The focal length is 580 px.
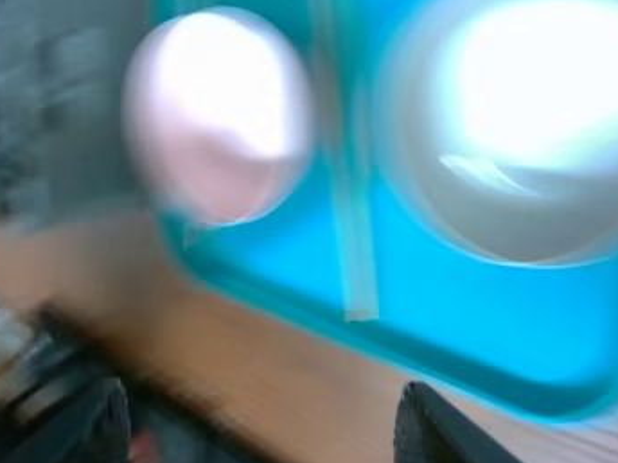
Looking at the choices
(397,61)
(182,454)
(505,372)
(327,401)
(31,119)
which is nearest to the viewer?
(397,61)

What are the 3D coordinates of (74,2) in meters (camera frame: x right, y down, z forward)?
(-0.147, -0.144, 0.346)

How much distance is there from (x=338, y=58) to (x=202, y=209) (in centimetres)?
11.7

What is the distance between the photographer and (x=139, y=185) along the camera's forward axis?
1.396 feet

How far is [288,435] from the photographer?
1.384 ft

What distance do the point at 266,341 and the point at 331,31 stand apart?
0.694 ft

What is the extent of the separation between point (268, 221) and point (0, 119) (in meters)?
0.190

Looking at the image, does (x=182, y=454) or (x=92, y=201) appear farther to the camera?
(x=182, y=454)

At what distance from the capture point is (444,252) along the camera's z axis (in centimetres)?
31.5

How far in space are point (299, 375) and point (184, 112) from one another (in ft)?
0.626

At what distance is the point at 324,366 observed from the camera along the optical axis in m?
0.386

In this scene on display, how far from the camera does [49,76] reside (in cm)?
34.7

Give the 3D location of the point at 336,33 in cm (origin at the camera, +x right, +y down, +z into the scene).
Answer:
(1.5, -10.7, 31.1)

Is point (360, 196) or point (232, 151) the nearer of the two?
point (360, 196)

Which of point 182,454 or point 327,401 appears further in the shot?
point 182,454

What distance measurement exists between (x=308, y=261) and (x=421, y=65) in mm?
143

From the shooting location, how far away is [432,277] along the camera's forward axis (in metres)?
0.324

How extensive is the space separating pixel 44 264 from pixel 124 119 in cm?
22.3

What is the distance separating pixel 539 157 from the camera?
10.67 inches

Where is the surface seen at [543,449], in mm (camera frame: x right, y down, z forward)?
(122, 114, 322)

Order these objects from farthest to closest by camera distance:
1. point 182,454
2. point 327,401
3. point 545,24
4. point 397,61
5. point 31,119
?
1. point 182,454
2. point 327,401
3. point 31,119
4. point 397,61
5. point 545,24

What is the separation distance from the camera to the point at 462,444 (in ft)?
0.243

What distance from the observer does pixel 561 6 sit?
241 mm
